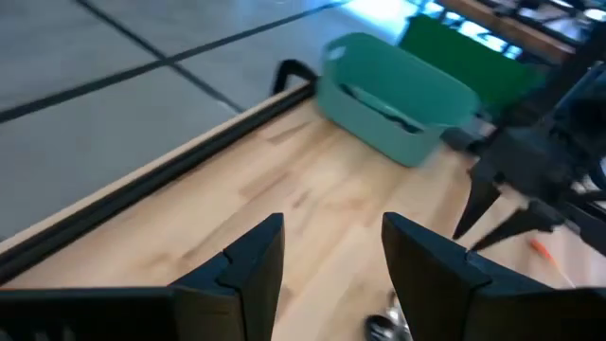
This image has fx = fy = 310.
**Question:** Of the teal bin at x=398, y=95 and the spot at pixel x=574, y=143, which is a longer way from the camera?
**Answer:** teal bin at x=398, y=95

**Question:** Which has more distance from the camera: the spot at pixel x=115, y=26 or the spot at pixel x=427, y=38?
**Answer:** spot at pixel x=115, y=26

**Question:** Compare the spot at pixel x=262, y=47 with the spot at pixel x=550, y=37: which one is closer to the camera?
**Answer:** spot at pixel x=550, y=37

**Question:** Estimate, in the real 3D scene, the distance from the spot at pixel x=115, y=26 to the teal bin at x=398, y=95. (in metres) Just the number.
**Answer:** 2.30

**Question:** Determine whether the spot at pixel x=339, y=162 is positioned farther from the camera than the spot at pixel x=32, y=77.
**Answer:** No

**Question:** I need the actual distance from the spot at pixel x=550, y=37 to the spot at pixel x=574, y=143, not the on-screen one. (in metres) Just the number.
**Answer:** 1.82

